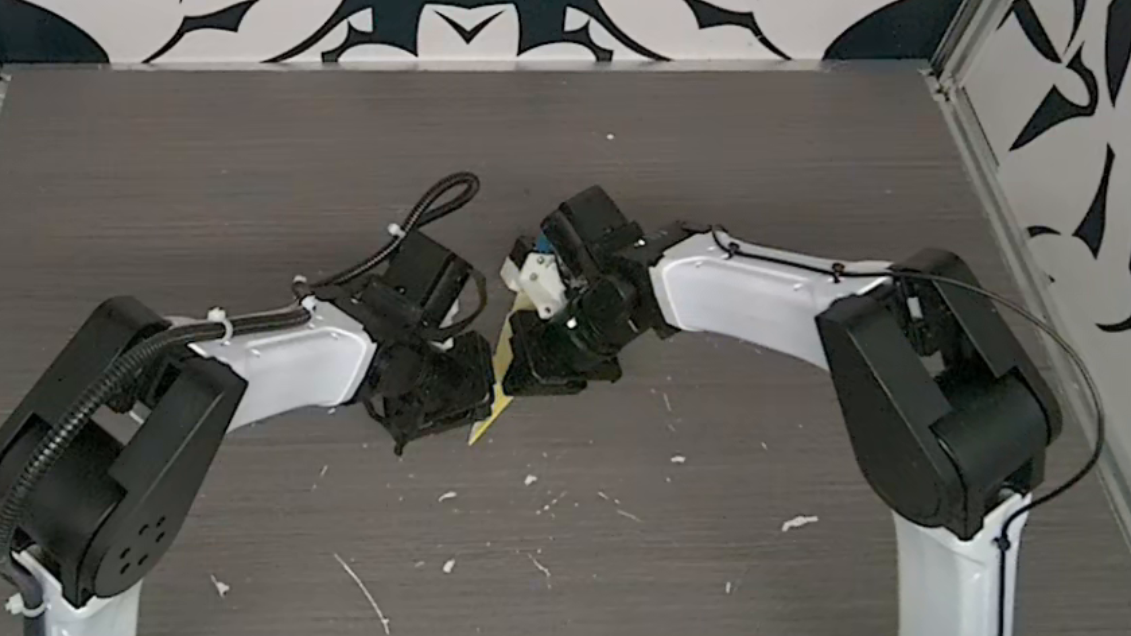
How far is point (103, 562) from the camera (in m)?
0.496
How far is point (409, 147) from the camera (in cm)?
127.9
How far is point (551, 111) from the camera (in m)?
1.263
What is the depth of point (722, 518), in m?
0.892
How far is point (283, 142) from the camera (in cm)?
125.3
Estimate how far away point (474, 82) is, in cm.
125.7
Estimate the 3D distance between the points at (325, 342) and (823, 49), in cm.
88.6
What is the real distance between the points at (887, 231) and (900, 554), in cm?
59.1
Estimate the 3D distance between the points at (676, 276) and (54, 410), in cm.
41.6
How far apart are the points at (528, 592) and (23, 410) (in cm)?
49.6
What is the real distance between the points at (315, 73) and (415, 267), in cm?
53.6
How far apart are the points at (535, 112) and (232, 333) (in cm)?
76.4
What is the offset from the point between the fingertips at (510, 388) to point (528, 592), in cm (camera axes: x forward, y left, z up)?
-11.6, -0.5, -14.6
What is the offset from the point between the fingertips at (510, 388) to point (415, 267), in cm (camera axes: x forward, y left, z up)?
-17.9, 8.9, 13.2
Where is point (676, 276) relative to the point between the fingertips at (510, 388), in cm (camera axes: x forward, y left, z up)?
-25.6, -9.5, 13.2
